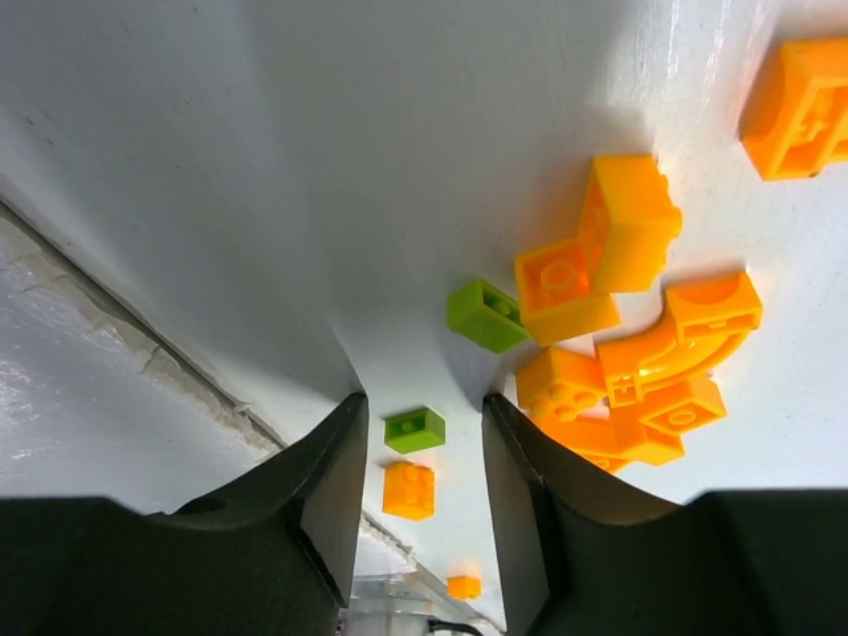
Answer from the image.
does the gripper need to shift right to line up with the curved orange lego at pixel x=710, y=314 Yes.
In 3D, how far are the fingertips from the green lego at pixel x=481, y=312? Roughly 0.052m.
